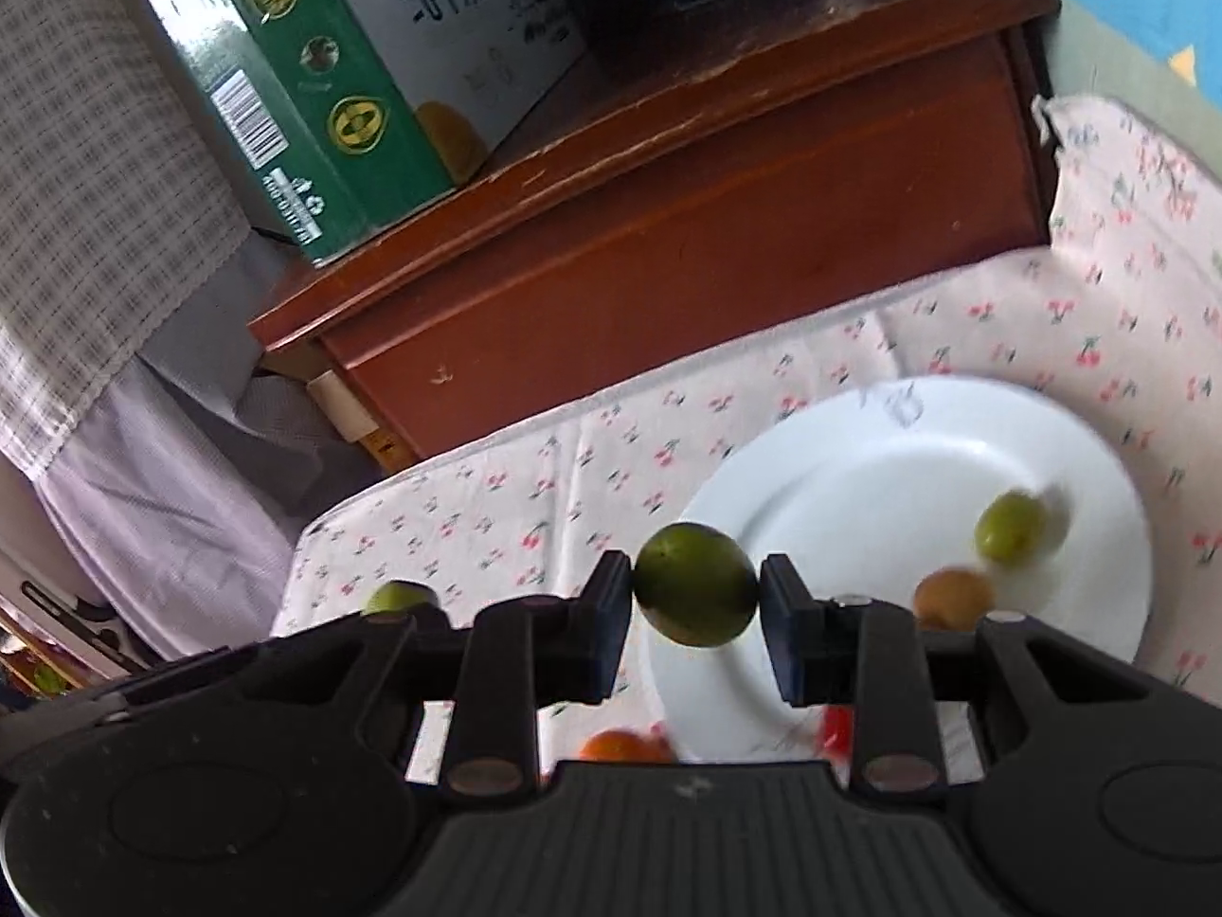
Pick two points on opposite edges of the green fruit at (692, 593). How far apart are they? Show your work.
Real size ≈ 2.5 cm
Opposite edges: (671, 640), (719, 533)
Size in pixels = √((719 − 671)² + (640 − 533)²) = 117 px
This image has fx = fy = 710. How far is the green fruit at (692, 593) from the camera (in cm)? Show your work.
Depth = focal length × real size ÷ size in pixels = 710 × 2.5 ÷ 117 = 15.2 cm
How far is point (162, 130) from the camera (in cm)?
51.4
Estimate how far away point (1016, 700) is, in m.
0.066
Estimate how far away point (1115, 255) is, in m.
0.306
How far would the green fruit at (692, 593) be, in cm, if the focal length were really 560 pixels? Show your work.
Depth = focal length × real size ÷ size in pixels = 560 × 2.5 ÷ 117 = 12.0 cm
